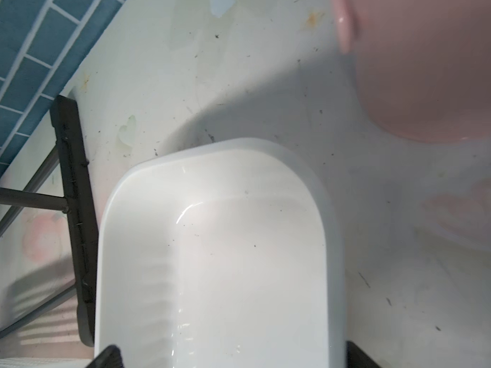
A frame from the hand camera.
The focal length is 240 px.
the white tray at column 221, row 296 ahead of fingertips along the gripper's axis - 76 millimetres
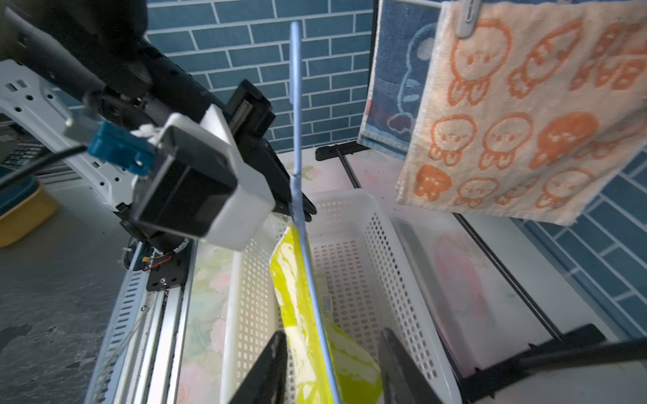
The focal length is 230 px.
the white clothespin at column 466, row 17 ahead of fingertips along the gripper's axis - 169 millimetres
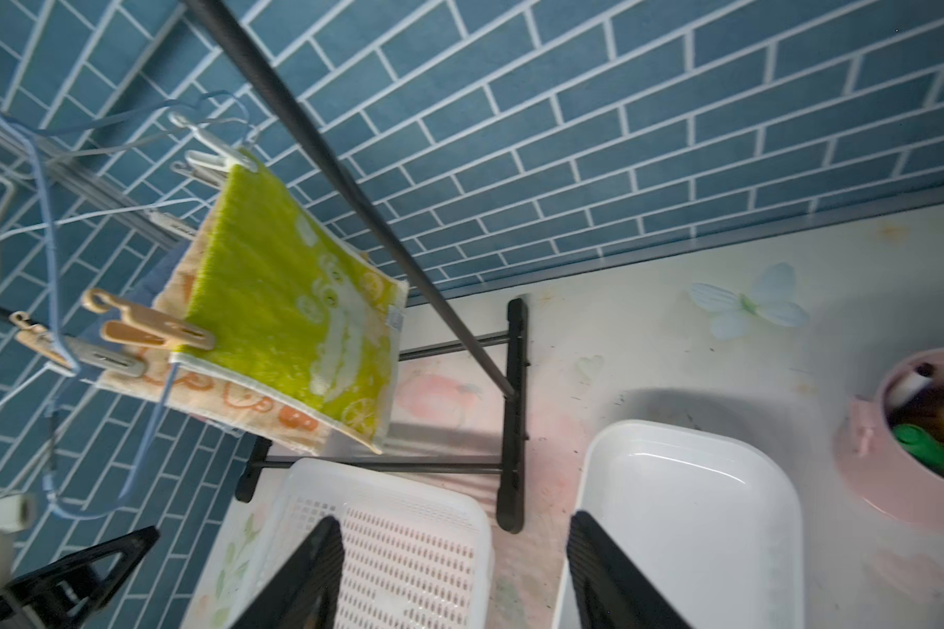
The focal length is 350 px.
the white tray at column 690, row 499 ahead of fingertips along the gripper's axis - 187 millimetres
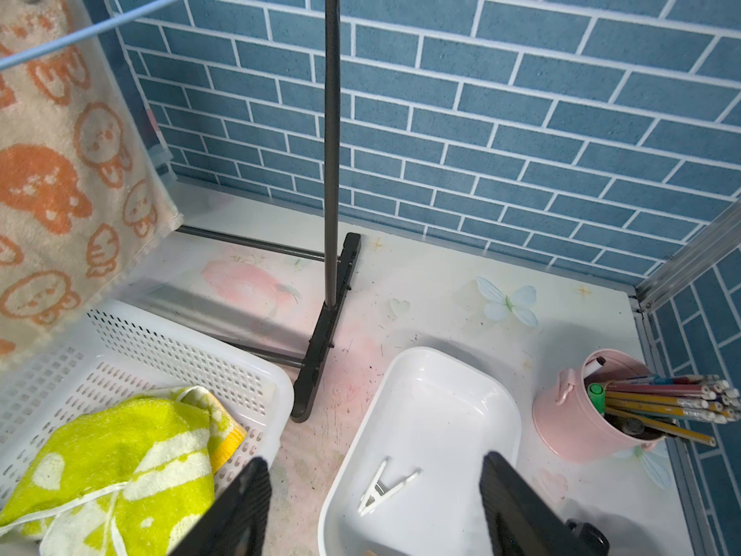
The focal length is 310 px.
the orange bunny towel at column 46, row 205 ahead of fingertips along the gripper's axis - 213 millimetres
